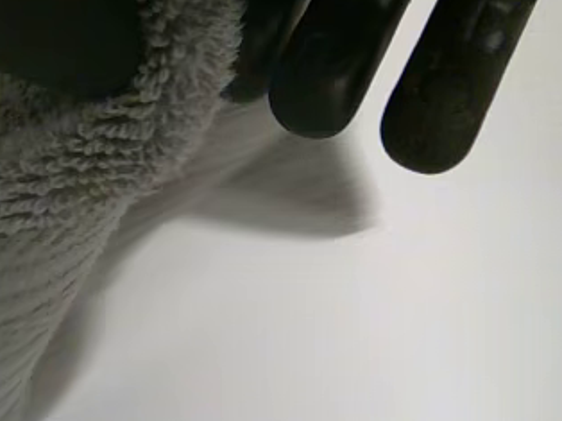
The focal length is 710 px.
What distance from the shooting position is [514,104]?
19.28 inches

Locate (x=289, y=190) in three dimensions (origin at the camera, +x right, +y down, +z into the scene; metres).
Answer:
(0.003, -0.009, 0.306)

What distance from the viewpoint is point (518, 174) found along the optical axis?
48.0 centimetres

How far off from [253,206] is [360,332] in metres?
0.088

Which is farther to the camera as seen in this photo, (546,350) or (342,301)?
(546,350)

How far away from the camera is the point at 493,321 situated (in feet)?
1.420

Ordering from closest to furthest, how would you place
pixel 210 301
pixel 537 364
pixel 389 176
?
pixel 210 301, pixel 389 176, pixel 537 364

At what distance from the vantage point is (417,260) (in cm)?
37.7

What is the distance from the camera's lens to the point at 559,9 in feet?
1.913

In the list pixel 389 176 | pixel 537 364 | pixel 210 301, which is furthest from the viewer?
pixel 537 364

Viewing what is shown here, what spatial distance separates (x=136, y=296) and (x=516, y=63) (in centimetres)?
35.8

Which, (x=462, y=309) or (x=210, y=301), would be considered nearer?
(x=210, y=301)

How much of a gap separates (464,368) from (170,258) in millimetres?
213

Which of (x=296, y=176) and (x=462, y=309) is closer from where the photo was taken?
(x=296, y=176)

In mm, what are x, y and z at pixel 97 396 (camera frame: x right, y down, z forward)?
(-60, 60, 230)

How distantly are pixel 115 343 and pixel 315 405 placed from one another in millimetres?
107

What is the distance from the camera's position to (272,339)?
0.292 m

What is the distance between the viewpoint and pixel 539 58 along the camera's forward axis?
53.4 centimetres

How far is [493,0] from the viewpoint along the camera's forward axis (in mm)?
122

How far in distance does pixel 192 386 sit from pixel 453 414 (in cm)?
18.4

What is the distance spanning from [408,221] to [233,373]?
14.2 cm

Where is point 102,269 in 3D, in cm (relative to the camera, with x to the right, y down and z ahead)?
(-6.0, 2.0, 23.5)

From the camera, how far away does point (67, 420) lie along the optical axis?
22.1cm
